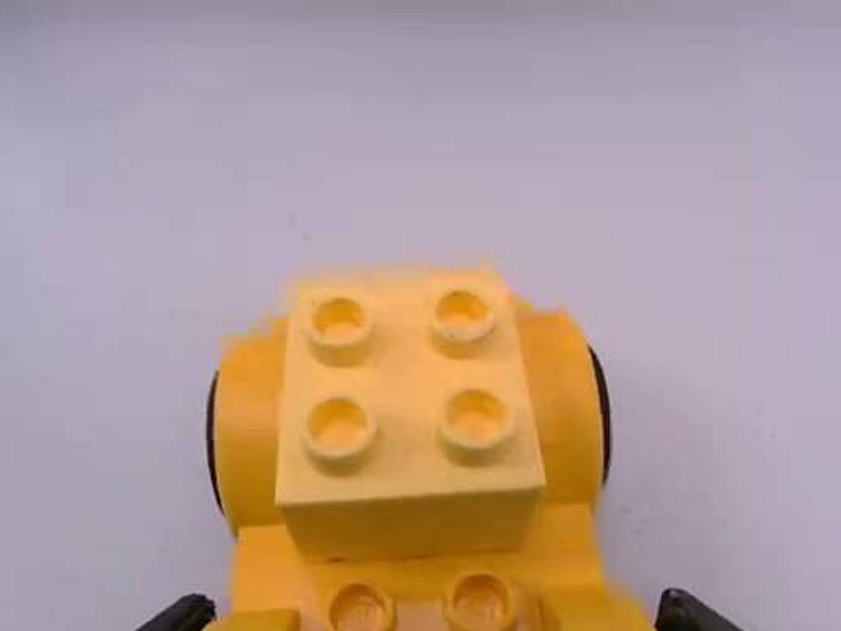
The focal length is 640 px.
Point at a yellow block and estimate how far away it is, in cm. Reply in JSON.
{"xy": [408, 445], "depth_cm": 7.6}
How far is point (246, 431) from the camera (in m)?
0.087
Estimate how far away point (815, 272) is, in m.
0.145
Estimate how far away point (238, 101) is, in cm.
19.0
